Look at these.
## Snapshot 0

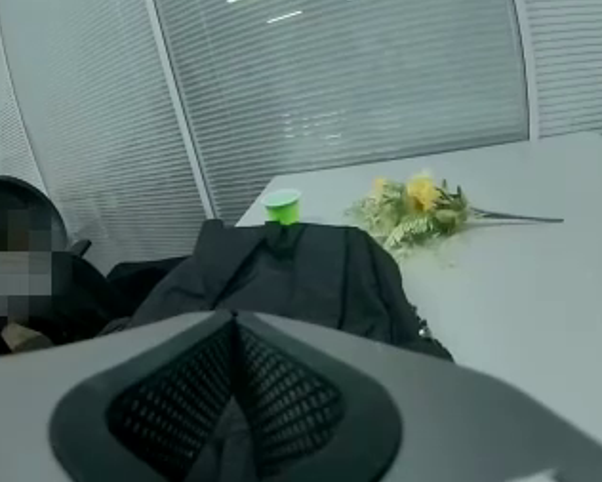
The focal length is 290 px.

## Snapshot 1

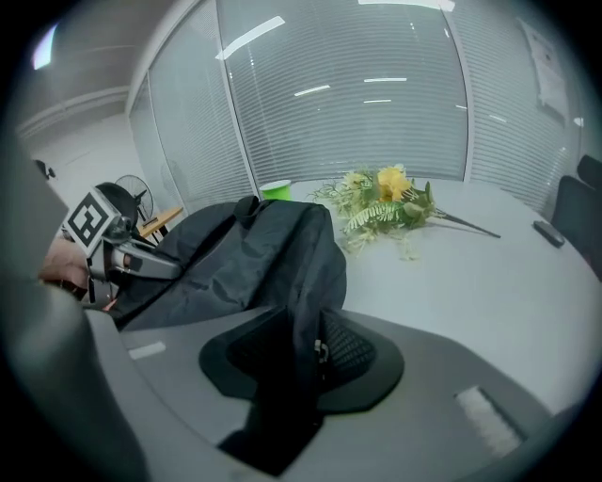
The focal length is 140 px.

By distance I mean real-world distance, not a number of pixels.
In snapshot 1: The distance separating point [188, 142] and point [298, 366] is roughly 1374 mm.
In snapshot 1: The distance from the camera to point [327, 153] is 573 mm.
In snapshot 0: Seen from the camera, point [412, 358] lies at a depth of 88 mm.
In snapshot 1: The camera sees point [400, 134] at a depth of 414 mm.
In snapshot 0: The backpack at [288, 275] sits 379 mm from the camera.
